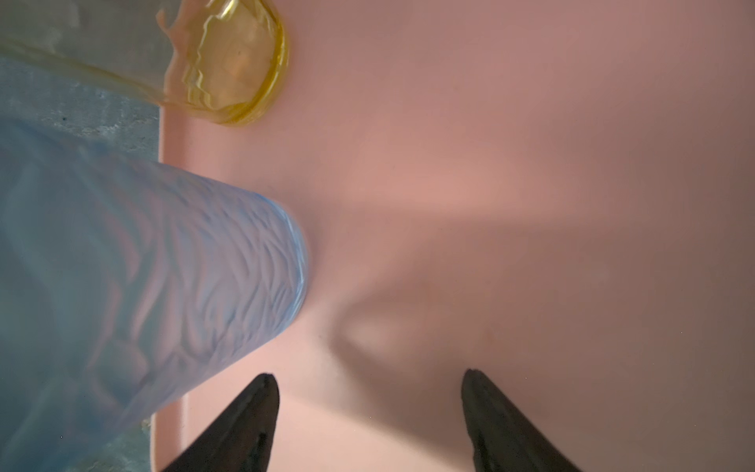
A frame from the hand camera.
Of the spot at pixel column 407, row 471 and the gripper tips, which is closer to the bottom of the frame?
The spot at pixel column 407, row 471 is nearer the bottom of the frame than the gripper tips.
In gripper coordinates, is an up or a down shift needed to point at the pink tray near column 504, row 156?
You'd move up.
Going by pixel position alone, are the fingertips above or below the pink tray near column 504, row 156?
The fingertips appear below the pink tray near column 504, row 156 in the photo.
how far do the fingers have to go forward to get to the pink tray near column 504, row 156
The pink tray near column 504, row 156 is 1.3 in ahead.
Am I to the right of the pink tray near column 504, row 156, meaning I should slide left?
no
